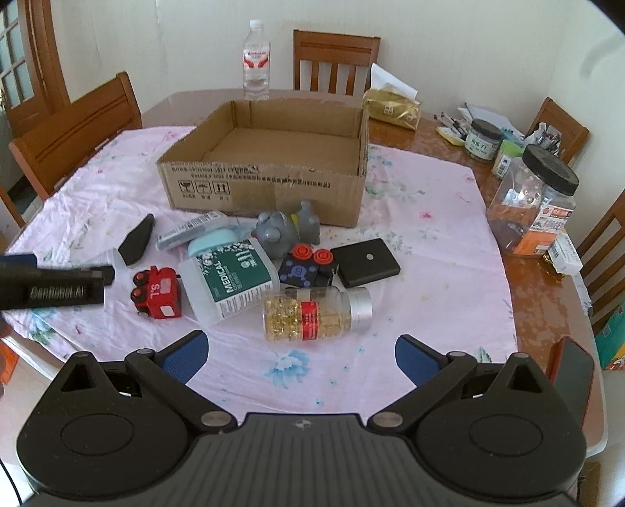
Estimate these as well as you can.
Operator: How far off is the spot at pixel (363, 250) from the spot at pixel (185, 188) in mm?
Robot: It's about 230 mm.
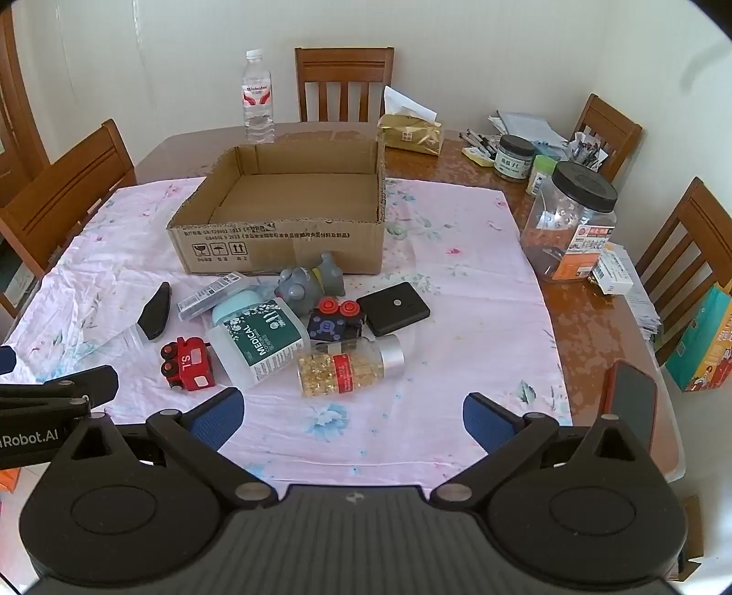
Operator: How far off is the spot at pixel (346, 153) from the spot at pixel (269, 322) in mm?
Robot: It's about 347 mm.
